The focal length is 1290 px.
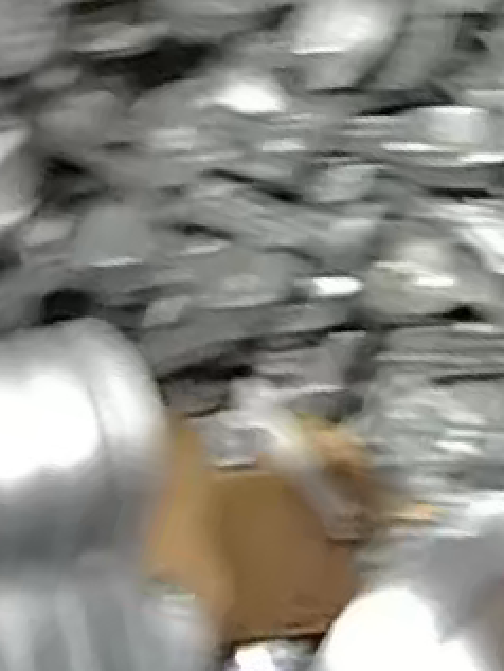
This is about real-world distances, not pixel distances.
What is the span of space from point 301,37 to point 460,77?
0.266 ft

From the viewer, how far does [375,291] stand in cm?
65.5

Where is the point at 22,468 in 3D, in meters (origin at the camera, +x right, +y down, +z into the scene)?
(-0.053, 0.031, 0.298)

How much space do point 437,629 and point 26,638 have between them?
0.361 feet

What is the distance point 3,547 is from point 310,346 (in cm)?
37.6

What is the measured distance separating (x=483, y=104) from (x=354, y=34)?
0.076 metres

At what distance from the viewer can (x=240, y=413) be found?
748mm

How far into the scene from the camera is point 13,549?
1.013ft

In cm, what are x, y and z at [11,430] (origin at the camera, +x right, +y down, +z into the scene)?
(-5.5, 2.2, 29.5)

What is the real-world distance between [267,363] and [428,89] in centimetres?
16.0

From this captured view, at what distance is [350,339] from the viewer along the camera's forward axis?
671 millimetres

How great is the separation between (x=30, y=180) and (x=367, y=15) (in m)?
0.189

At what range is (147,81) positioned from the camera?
0.665 m

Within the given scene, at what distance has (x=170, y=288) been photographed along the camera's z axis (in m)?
0.694

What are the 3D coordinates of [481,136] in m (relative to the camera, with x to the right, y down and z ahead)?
(0.109, -0.094, 0.618)

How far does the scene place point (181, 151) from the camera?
2.205ft

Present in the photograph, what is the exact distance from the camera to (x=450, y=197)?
612 millimetres

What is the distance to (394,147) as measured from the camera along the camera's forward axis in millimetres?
620
